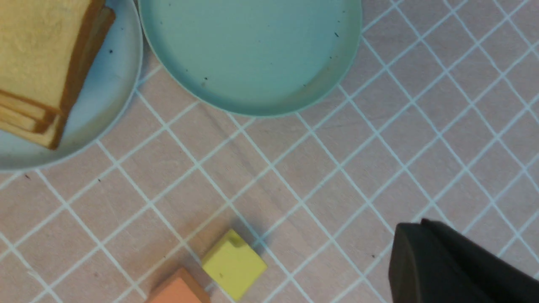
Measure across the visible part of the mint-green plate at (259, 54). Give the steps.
True span ≈ 16.8 cm
Edges: (158, 58), (353, 58)
Span in the image = 353 − 158 = 195 px
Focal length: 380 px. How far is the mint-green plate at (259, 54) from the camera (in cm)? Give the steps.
Depth = focal length × true span ÷ span in the image = 380 × 16.8 ÷ 195 = 32.7 cm
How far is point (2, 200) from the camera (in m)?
0.294
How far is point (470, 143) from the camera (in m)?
0.366
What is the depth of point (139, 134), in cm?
31.5
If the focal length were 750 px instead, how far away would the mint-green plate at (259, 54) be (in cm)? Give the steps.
Depth = focal length × true span ÷ span in the image = 750 × 16.8 ÷ 195 = 64.6 cm
